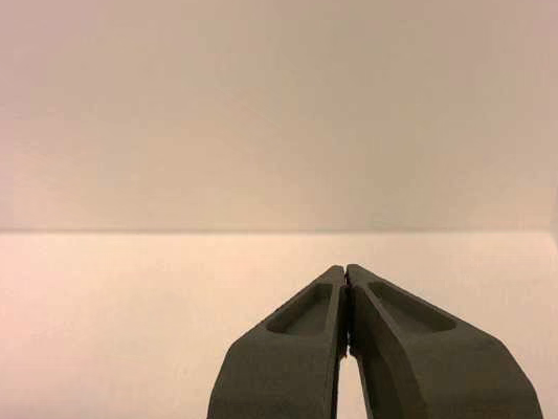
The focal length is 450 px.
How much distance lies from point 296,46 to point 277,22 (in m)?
0.031

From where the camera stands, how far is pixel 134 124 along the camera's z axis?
0.550m

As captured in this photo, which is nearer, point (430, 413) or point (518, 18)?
point (430, 413)

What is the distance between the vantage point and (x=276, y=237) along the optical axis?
63.7cm

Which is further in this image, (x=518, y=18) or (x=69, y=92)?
(x=69, y=92)

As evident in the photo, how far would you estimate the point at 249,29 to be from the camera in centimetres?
46.7

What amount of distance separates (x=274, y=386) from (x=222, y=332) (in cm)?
48.9

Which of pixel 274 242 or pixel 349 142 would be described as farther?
pixel 274 242

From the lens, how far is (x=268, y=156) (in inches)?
22.00

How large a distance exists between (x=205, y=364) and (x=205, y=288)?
0.112 m

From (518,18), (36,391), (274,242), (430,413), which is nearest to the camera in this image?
(430,413)

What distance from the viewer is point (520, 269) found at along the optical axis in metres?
0.557

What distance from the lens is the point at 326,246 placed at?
0.625m

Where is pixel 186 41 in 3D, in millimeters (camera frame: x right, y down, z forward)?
(-97, -180, 482)

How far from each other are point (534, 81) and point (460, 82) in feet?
0.270

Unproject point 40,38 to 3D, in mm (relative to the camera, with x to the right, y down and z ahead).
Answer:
(-254, -184, 496)

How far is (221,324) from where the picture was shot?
1.811 feet

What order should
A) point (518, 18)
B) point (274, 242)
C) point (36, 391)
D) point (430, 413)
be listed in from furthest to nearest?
1. point (274, 242)
2. point (36, 391)
3. point (518, 18)
4. point (430, 413)

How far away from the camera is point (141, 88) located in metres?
0.521

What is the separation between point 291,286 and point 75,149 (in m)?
0.322

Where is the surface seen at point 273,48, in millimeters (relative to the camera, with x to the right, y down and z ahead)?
(-5, -173, 476)

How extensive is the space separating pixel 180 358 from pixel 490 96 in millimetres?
462

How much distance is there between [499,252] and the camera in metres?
0.583
